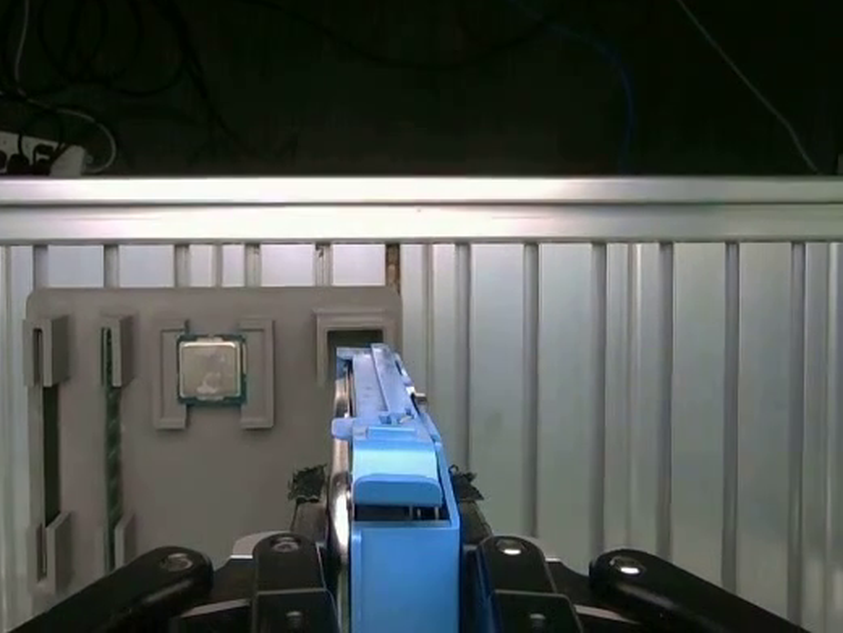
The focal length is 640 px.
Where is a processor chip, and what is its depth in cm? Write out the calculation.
Position in the image: (209, 371)
Edges: (177, 369), (245, 369)
Apparent size = 245 - 177 = 68 px
Real size ≈ 3.6 cm
Depth = focal length · real size / apparent size = 640 · 3.6 / 68 = 33.9 cm
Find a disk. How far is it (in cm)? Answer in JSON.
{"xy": [389, 454], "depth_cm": 12.8}
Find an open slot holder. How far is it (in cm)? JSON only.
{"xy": [353, 334], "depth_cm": 33.9}
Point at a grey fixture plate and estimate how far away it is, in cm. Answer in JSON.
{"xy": [93, 327], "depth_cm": 34.3}
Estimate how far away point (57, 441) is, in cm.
34.7
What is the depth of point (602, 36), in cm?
118.8
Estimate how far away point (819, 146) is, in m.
1.20
